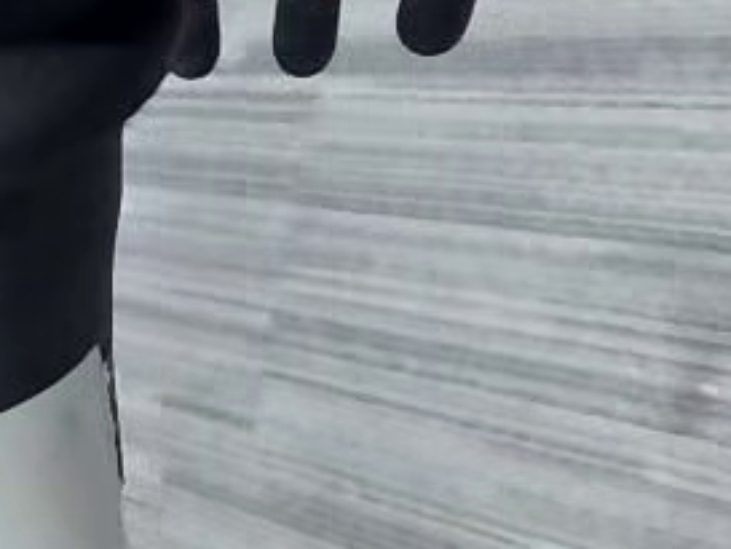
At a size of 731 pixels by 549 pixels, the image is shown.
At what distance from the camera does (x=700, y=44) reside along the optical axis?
609 mm

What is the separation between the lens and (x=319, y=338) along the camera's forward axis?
68.2 cm

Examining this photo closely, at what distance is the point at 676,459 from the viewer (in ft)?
1.881

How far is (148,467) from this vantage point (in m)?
0.727

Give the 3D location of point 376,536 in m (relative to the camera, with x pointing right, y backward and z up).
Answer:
(0.005, -0.638, -0.197)

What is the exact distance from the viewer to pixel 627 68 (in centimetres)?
62.4

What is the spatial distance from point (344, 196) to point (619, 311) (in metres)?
0.232

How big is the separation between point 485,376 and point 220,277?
9.90 inches

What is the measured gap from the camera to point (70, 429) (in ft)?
0.198

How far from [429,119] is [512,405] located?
23.5 centimetres

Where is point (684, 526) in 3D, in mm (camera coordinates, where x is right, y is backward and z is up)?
(195, -566, -156)

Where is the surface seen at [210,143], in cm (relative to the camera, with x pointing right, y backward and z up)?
(-15.0, -76.4, 12.8)

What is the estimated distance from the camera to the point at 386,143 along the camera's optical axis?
2.266 ft

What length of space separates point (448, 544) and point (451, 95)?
1.134 feet

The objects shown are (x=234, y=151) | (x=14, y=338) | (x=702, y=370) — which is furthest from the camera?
(x=234, y=151)

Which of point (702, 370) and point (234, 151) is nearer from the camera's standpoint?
point (702, 370)

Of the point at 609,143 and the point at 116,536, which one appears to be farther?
the point at 609,143

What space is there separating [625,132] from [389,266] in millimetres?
199

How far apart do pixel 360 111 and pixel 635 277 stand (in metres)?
0.258

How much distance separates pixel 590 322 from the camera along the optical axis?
1.988ft

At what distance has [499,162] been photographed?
649 millimetres

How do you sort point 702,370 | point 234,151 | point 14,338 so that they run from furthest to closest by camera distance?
point 234,151 > point 702,370 > point 14,338

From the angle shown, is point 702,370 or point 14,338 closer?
point 14,338
